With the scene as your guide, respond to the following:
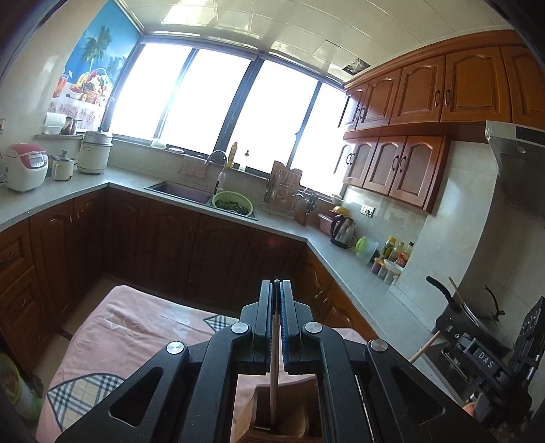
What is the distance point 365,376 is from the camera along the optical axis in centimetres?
6.2

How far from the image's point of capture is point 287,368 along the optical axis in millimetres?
67

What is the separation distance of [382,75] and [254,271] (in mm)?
1806

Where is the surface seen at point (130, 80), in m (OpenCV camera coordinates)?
(-1.411, -1.507, 1.310)

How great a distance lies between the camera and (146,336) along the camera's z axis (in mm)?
317

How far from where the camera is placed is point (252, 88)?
5.500 feet

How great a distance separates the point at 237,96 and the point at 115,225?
4.962ft

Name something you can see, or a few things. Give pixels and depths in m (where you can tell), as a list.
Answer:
- thin pale chopstick [273,375]
- wooden utensil holder [262,412]
- pink cloth [136,327]: 0.323 m
- green colander [232,203]: 1.514 m

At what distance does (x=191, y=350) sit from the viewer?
68 millimetres

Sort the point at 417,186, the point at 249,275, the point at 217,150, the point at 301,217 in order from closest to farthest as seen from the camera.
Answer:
the point at 417,186, the point at 249,275, the point at 217,150, the point at 301,217

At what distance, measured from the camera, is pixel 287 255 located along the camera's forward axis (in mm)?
1421

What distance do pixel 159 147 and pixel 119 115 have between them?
0.666m

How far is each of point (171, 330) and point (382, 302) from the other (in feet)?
2.564

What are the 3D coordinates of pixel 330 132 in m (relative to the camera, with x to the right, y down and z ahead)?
(0.591, -1.058, 1.986)

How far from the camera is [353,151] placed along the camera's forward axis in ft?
5.654

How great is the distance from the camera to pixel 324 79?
172.1 centimetres

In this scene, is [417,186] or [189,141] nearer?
[417,186]
